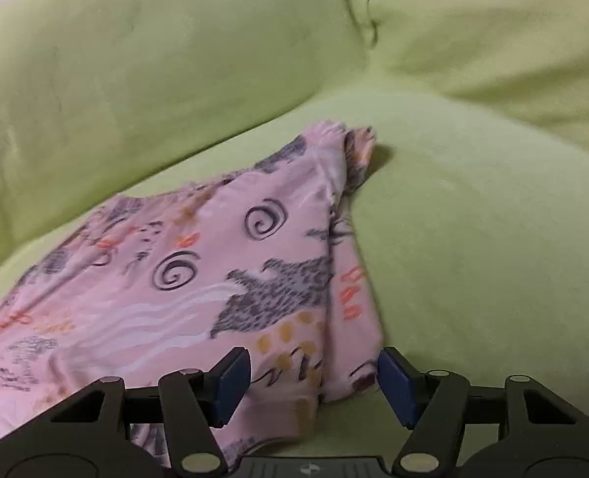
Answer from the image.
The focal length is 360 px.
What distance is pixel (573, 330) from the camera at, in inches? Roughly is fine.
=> It's roughly 5 inches from the lens.
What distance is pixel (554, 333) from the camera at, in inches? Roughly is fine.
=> It's roughly 5 inches from the lens.
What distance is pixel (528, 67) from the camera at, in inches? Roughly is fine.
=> It's roughly 12 inches from the lens.
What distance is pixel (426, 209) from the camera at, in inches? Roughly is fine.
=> It's roughly 10 inches from the lens.
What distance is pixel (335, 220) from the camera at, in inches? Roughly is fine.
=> It's roughly 10 inches from the lens.
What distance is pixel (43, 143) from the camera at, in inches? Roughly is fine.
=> It's roughly 19 inches from the lens.
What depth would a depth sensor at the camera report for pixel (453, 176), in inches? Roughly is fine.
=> That's 11 inches.
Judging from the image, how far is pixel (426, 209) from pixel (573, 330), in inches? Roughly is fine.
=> Close to 5 inches.
